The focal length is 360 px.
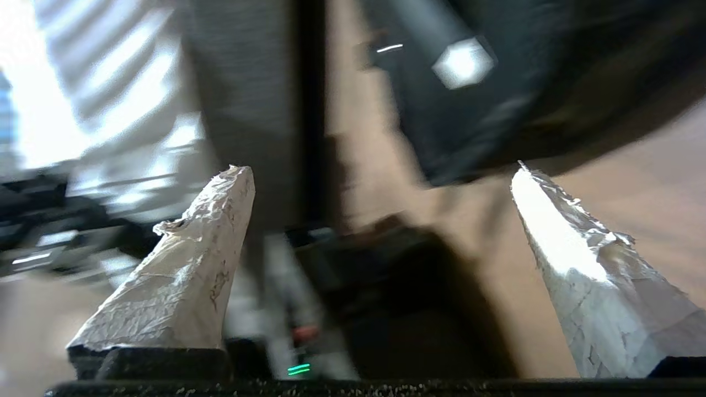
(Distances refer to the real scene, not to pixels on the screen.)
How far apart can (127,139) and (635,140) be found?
2.586ft

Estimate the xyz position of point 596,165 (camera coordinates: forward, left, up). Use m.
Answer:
(0.353, -0.240, 0.035)

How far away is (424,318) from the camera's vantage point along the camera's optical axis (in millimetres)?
523

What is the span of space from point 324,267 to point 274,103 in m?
0.43

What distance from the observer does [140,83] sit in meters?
0.64

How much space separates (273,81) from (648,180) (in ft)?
2.18

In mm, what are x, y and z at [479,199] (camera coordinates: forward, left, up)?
(510, -177, 1)

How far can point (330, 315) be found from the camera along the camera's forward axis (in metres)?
0.45

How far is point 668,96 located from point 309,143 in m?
0.72

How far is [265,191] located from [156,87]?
33.1 centimetres

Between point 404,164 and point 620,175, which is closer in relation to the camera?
point 620,175

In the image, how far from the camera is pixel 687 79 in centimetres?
27.7

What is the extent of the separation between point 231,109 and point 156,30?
18.9cm

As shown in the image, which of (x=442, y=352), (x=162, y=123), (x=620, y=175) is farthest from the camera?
(x=162, y=123)

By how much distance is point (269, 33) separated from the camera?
702 millimetres

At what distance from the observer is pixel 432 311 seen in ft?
1.78

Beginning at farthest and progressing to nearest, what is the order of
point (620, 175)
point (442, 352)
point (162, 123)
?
point (162, 123), point (442, 352), point (620, 175)

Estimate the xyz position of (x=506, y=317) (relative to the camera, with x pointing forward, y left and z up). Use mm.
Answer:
(516, -219, -171)

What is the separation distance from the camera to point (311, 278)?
0.49 metres

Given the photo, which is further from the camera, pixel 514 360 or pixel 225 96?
pixel 225 96

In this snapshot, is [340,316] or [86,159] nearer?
[340,316]

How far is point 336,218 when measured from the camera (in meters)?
0.99

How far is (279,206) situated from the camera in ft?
3.06
